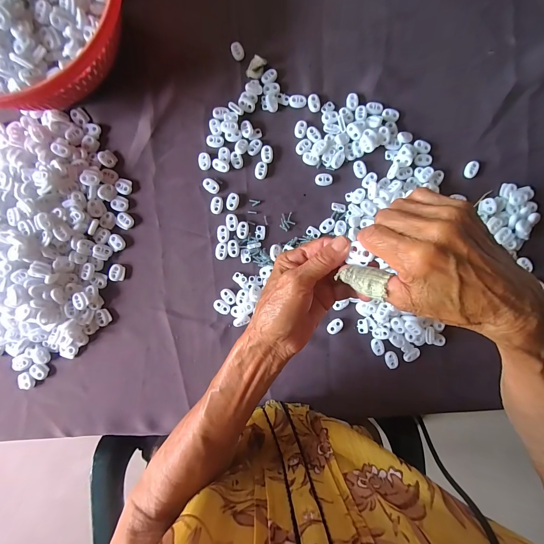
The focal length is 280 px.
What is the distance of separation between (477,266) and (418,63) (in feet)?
1.159

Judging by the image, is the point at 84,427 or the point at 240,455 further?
the point at 84,427

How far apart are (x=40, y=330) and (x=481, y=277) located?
0.457 meters

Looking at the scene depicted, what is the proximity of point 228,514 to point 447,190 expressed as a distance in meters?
0.435

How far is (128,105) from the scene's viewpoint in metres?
0.371

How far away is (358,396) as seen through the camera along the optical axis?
1.230ft

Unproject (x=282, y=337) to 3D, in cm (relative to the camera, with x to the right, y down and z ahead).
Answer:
(0.9, 5.6, 23.9)

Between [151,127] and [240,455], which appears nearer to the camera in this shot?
[240,455]

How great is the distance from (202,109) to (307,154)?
0.151 metres

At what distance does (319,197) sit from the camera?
0.375m

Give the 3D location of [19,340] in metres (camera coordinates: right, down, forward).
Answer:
(-0.315, 0.085, 0.351)

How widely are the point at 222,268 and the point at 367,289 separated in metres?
0.213

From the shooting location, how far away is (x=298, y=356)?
1.221ft

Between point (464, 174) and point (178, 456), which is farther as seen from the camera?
point (464, 174)

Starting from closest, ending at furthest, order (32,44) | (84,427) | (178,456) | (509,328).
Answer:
(509,328) → (178,456) → (32,44) → (84,427)

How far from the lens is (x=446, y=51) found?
0.379 metres

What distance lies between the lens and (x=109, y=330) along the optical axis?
1.220 feet

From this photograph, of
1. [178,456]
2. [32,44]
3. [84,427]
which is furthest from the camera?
[84,427]

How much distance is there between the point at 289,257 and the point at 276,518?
21.5cm

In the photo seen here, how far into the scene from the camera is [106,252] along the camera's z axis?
0.366m

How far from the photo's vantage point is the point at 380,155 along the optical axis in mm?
377

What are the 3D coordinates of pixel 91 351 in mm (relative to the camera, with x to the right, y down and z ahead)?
(-237, 105, 371)

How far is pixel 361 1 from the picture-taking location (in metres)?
0.372
